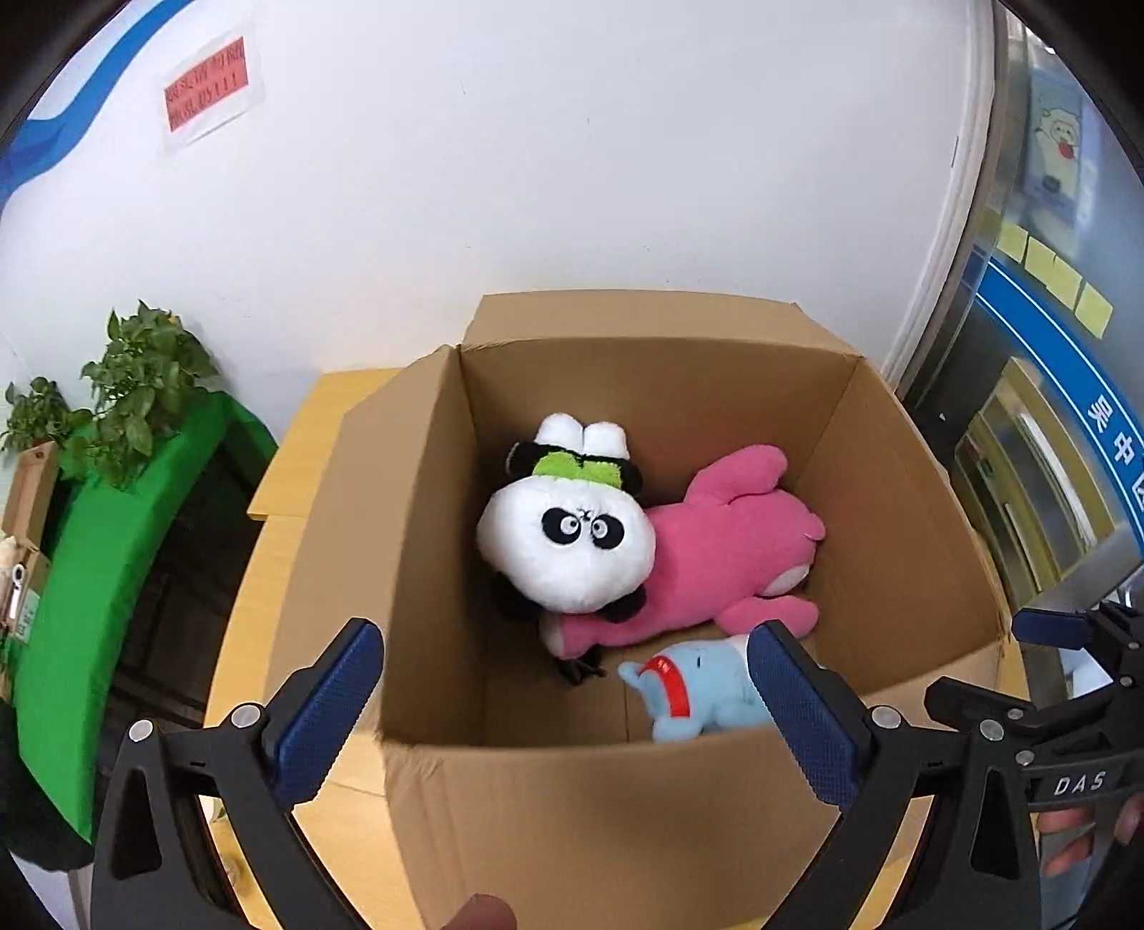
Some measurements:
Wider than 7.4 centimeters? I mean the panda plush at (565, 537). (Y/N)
Y
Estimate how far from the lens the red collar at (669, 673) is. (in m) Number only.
0.353
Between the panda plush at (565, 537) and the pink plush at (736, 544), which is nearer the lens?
panda plush
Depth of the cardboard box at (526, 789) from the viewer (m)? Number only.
0.181
